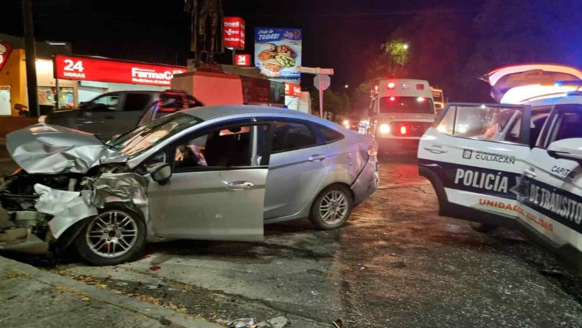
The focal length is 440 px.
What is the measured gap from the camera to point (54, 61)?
21.8 m

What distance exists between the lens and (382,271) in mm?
4457

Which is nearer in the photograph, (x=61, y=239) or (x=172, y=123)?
(x=61, y=239)

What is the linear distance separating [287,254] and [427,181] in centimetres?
587

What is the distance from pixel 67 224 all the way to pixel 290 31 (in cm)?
4598

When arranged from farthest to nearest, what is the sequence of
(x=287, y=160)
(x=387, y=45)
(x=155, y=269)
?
(x=387, y=45) > (x=287, y=160) > (x=155, y=269)

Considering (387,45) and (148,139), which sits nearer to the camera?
(148,139)

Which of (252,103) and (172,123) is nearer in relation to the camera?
(172,123)

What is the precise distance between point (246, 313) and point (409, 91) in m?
12.7

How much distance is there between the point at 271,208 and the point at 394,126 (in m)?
9.43

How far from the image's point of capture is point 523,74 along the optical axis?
24.1 feet

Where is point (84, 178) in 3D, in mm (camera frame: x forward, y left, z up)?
(4172, 1970, -135)

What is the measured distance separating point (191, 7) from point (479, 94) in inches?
666

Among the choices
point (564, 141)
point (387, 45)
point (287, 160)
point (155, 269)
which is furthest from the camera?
point (387, 45)

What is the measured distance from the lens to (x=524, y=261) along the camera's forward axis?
4.82m

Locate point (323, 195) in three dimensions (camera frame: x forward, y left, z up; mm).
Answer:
(5566, -417, -402)

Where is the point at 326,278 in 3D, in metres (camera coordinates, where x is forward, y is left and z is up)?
(4.24, -0.34, -1.11)

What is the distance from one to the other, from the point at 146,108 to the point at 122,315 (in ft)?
28.1

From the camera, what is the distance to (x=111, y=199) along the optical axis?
4.12 metres

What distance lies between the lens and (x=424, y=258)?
4.85 meters

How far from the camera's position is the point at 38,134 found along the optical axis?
459 cm

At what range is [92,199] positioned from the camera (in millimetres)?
4020

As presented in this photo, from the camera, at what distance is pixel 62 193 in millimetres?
3990
